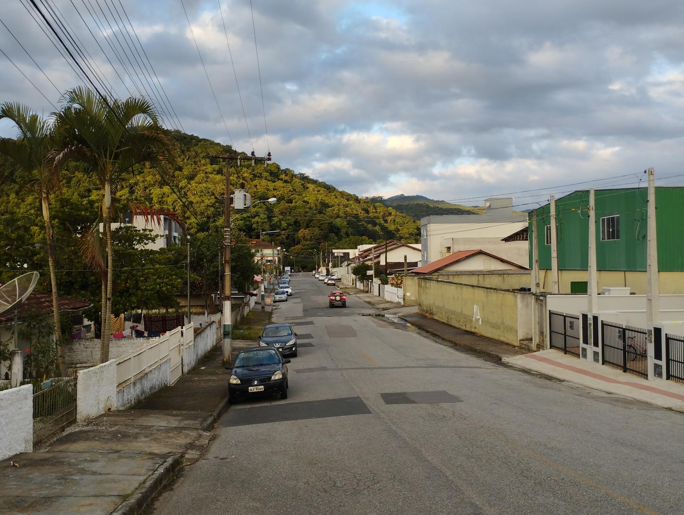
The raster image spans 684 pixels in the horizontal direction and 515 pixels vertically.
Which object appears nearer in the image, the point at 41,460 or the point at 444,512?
the point at 444,512

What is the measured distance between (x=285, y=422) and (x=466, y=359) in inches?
559

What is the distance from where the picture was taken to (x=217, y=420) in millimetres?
15280

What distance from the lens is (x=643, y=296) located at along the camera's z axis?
29.5m

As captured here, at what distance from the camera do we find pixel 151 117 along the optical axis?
53.8 ft

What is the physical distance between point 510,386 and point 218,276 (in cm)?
2592

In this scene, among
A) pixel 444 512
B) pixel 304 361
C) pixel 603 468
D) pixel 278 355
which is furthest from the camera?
pixel 304 361

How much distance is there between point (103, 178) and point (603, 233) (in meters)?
30.3

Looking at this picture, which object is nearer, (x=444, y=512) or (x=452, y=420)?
(x=444, y=512)

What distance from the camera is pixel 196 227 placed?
71.1m

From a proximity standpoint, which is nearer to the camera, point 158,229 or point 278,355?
point 278,355

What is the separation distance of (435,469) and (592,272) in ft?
54.5

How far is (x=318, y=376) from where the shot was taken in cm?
2187

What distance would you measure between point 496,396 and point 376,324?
91.7ft

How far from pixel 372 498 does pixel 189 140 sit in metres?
52.3

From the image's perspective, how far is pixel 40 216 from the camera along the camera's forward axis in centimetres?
3138

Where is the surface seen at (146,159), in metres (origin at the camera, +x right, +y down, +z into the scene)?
(-5.07, -2.52, 16.96)

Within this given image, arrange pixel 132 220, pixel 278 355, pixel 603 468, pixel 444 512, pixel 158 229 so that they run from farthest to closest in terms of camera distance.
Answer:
pixel 158 229 → pixel 132 220 → pixel 278 355 → pixel 603 468 → pixel 444 512

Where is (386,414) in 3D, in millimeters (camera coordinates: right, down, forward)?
(980, 3442, 14369)

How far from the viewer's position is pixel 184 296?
47.3 meters

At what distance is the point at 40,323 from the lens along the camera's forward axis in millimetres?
18006

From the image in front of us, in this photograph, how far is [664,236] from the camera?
34416 millimetres

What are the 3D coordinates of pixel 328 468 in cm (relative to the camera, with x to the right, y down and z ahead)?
(-20, 312, 967)
